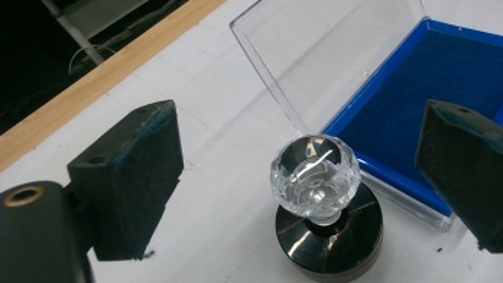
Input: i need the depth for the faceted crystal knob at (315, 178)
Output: approx. 12 cm
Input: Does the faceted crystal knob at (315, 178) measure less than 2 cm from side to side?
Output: no
